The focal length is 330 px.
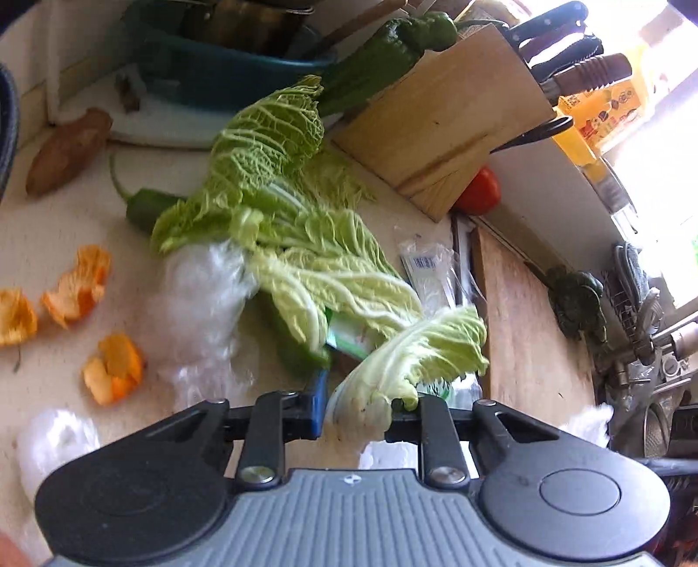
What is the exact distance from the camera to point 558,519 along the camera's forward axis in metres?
0.041

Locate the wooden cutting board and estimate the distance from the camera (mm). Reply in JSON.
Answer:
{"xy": [523, 345], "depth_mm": 329}

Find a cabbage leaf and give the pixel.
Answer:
[410,353]

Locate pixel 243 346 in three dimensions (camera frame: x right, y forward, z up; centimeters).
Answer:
(-6.3, 18.0, -2.6)

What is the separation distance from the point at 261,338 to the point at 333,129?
260 mm

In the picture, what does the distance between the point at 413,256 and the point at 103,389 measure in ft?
0.907

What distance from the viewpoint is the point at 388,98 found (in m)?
0.286

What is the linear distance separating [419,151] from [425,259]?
0.118m

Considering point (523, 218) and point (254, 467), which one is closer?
point (254, 467)

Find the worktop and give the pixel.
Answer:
[52, 226]

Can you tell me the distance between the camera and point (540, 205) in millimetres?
428

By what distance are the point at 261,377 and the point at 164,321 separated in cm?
6.4

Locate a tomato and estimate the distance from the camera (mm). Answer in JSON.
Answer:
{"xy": [479, 191], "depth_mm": 389}

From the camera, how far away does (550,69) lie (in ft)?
0.708

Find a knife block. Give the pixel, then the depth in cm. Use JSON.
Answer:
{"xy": [440, 117], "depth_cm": 28.6}

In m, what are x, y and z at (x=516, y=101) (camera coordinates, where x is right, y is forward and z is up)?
(0.161, 0.246, 0.195)

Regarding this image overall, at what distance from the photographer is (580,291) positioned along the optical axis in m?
0.406

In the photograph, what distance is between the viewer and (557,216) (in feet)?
1.425

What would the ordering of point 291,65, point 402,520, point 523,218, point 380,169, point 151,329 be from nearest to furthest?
1. point 402,520
2. point 151,329
3. point 291,65
4. point 380,169
5. point 523,218

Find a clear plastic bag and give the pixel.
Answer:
(427, 270)

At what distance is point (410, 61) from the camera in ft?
0.811

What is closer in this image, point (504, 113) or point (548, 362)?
point (504, 113)

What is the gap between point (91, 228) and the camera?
153 millimetres
